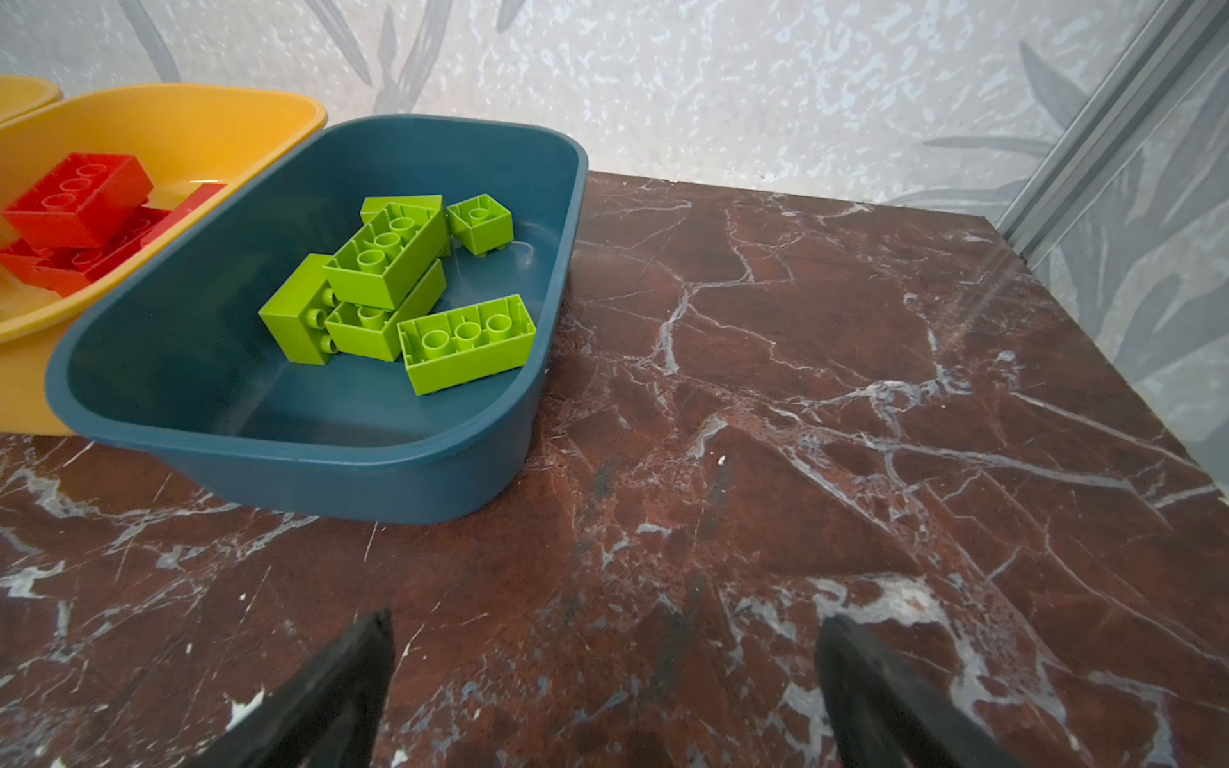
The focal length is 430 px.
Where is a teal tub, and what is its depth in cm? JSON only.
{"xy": [319, 458], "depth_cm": 12.1}
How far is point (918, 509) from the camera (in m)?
0.197
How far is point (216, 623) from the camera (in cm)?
15.4
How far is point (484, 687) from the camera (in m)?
0.146
